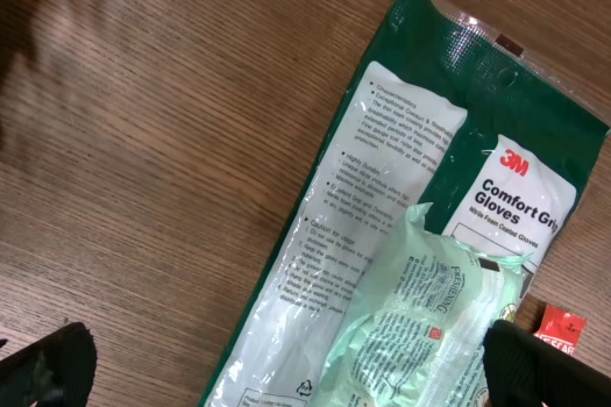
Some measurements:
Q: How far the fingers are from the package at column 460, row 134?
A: It's 136 millimeters.
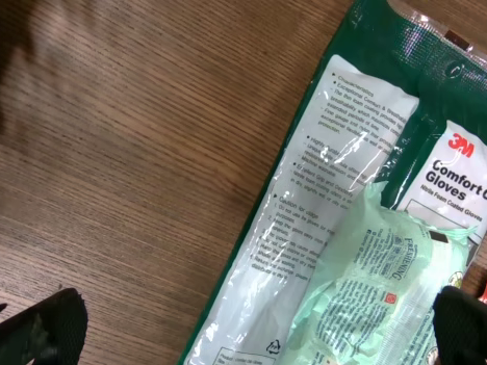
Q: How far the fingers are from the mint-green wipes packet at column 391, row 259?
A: It's 77 millimeters.
